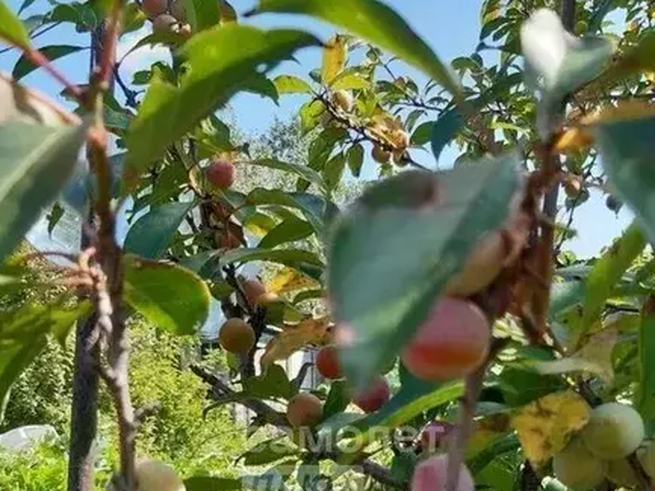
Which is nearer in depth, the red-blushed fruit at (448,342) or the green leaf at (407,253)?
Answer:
green leaf
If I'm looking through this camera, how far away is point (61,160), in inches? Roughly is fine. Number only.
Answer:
15
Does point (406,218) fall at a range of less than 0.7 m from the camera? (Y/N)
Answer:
Y
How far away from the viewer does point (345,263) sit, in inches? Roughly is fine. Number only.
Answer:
14
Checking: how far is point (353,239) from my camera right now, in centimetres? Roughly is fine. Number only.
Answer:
36
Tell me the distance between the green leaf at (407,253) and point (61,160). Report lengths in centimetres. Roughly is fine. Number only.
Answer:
10
